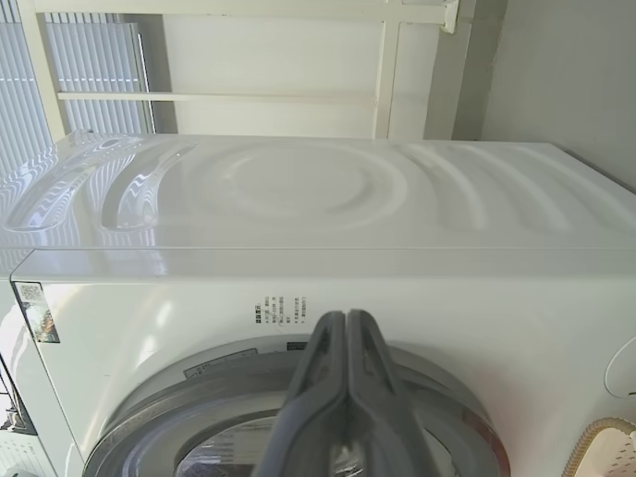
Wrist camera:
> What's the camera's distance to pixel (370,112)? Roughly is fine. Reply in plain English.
Around 110 centimeters.
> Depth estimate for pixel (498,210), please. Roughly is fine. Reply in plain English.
49 centimeters.
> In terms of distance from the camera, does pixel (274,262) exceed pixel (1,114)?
No.
